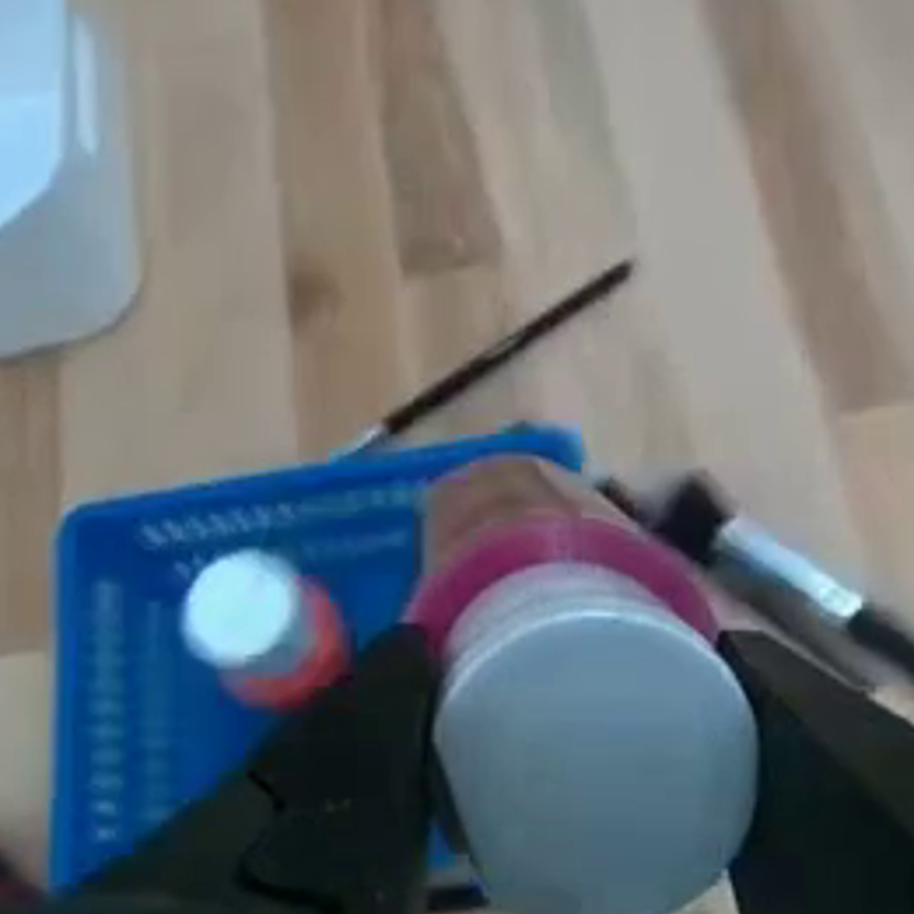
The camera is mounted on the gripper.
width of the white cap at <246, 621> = 2.9 cm.
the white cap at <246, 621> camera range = 26.5 cm.
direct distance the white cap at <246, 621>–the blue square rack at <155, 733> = 10.5 cm.
